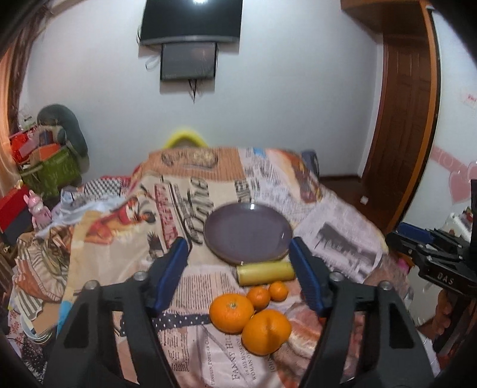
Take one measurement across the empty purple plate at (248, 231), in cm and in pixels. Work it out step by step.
Real span ≈ 19.3 cm
Edge pixels: (203, 238), (291, 227)
Span in the image = √((291 − 203)² + (238 − 227)²) = 89 px
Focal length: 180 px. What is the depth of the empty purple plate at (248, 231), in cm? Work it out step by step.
Distance from the camera = focal length × real span / span in the image = 180 × 19.3 / 89 = 39.0 cm
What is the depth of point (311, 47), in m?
1.144
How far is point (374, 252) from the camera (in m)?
0.347
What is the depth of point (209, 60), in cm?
102.0
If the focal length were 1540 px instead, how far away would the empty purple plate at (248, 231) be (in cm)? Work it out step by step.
Distance from the camera = focal length × real span / span in the image = 1540 × 19.3 / 89 = 334.0 cm
